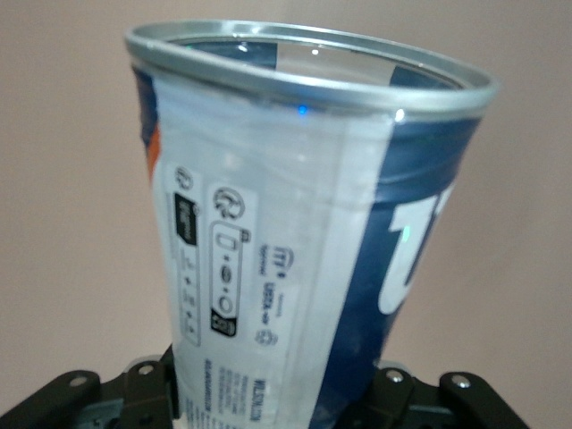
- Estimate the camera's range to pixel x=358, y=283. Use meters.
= 0.074
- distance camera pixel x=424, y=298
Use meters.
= 0.273
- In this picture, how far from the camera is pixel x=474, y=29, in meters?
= 0.261
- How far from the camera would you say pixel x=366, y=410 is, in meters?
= 0.089
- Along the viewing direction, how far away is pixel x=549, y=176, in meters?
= 0.269
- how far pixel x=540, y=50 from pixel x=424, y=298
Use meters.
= 0.210
